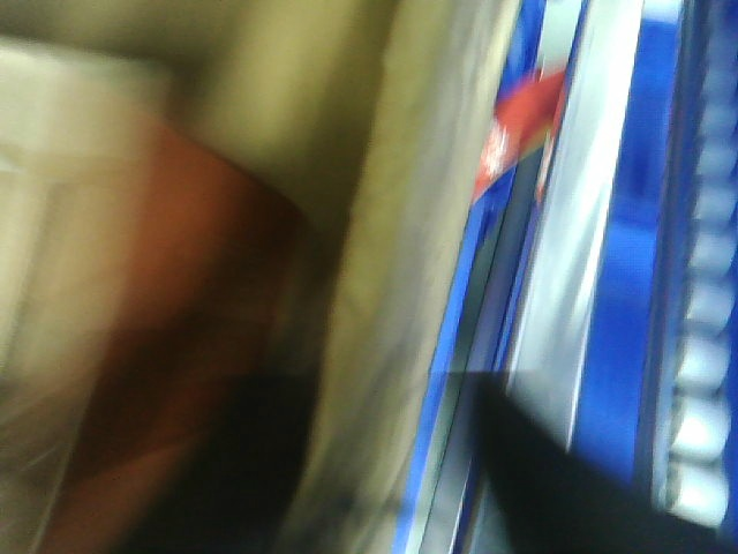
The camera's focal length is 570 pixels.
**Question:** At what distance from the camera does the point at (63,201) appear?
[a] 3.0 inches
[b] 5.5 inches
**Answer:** b

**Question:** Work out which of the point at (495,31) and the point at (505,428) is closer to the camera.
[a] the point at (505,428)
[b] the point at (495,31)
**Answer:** a

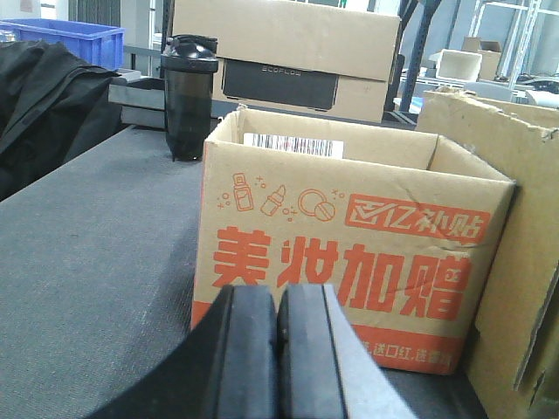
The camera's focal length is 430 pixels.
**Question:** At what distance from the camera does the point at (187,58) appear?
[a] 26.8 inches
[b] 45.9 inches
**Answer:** a

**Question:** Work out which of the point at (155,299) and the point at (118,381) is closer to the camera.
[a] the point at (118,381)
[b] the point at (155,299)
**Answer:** a

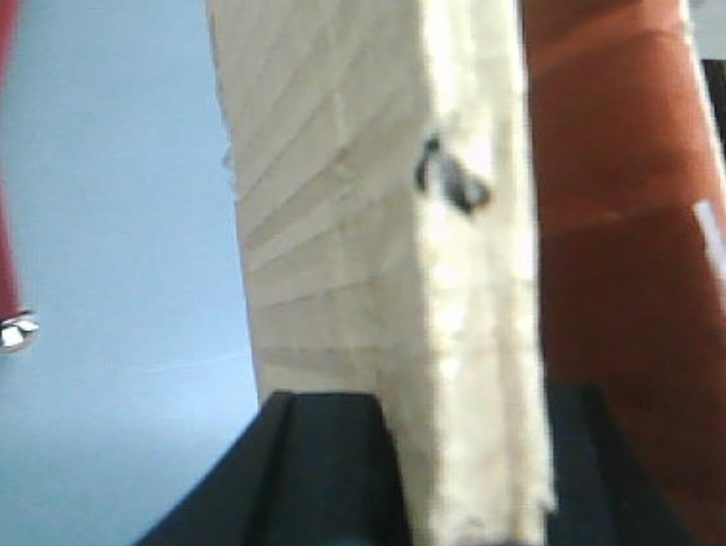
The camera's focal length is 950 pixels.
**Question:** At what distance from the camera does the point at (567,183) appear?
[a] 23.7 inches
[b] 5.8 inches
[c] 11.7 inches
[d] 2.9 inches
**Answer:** b

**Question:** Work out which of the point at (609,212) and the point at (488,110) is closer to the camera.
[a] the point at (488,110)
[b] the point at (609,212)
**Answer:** a

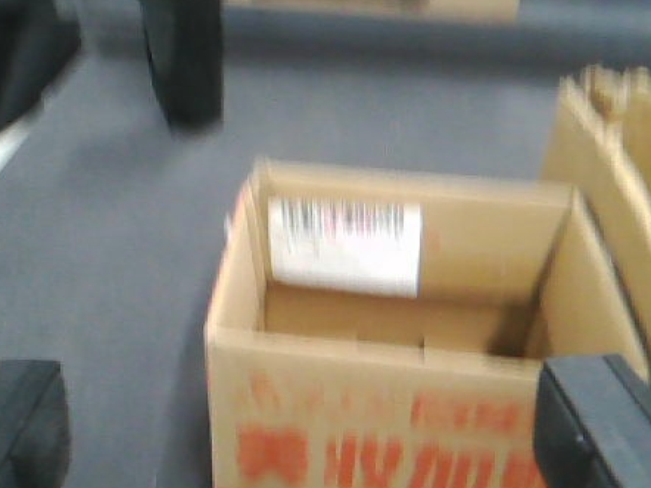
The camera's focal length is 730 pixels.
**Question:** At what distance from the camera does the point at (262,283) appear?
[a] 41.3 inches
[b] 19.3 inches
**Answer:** b

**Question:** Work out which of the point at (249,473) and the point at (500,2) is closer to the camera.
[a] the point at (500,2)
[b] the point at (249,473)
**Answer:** b

